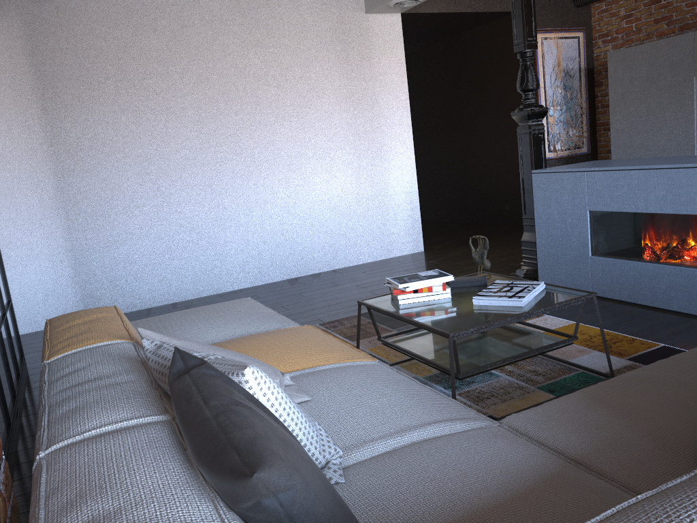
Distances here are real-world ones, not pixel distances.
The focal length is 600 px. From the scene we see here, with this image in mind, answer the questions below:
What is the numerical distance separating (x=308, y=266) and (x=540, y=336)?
11.2ft

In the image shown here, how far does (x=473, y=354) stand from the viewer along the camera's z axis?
2.61 m

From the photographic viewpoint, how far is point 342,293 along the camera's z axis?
4.92m

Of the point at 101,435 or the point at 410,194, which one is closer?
the point at 101,435

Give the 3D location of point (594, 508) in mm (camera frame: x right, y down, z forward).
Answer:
(466, 460, 1144)

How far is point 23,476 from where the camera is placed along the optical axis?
2.42 metres

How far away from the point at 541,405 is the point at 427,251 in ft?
15.6

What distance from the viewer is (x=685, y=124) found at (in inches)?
220

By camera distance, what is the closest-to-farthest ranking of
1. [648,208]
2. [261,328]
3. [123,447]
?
[123,447] → [261,328] → [648,208]

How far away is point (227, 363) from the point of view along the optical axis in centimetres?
124

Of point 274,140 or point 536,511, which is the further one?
point 274,140

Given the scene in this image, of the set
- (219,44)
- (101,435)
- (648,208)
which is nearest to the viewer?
(101,435)

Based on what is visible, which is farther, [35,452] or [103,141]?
[103,141]

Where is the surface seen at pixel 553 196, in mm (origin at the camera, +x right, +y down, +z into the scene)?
(1394, -468, 4099)

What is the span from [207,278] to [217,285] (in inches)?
4.6

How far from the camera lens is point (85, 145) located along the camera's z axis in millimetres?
4911

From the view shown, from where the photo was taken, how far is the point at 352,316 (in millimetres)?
4165

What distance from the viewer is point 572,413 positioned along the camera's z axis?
61.5 inches

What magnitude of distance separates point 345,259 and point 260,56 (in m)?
2.07

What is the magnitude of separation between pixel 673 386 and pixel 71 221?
4.61 meters

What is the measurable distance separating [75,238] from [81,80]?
1.27 metres

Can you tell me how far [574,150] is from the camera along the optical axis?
716 centimetres

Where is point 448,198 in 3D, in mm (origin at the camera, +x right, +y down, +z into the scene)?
(1400, -939, 8475)
